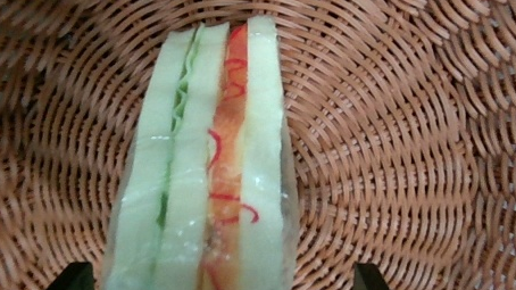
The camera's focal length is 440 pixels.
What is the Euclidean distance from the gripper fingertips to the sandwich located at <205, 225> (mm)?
43 mm
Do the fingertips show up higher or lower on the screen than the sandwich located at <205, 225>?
lower
